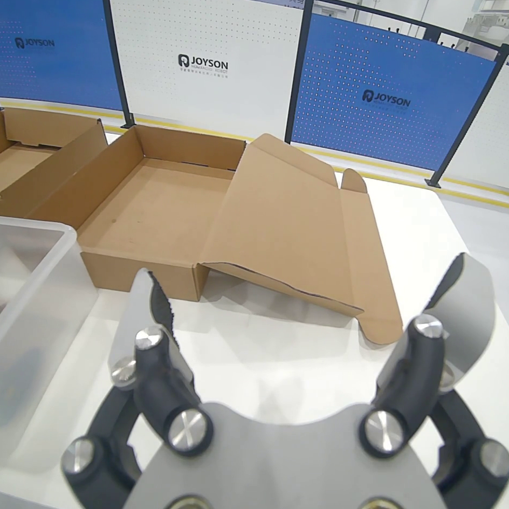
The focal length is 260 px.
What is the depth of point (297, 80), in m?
2.028
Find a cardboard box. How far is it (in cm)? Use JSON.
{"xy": [163, 201], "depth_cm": 42.8}
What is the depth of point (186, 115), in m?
2.296
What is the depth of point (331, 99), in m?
2.107
